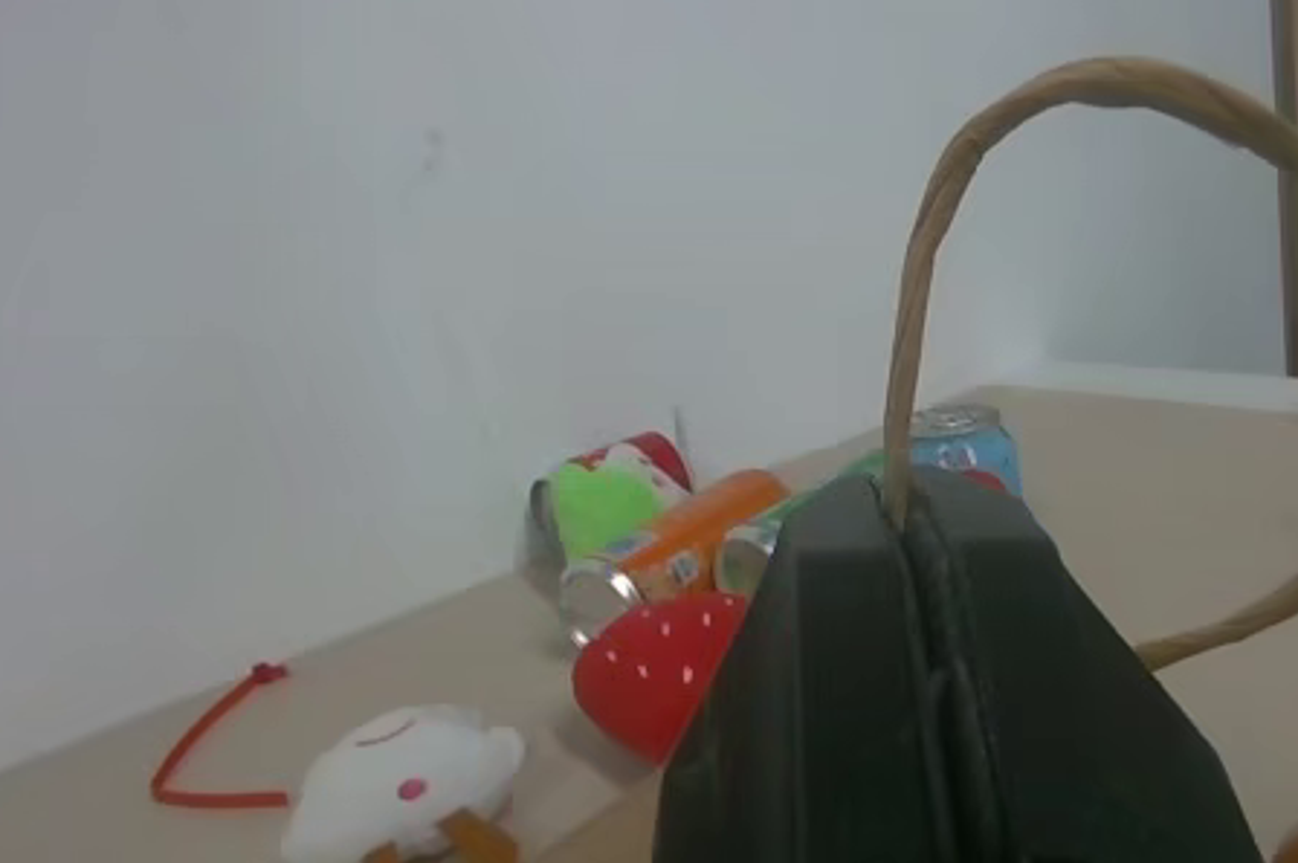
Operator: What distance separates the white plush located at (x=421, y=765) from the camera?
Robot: Approximately 42.1 centimetres
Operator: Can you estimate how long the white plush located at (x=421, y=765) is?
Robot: Approximately 8.6 centimetres
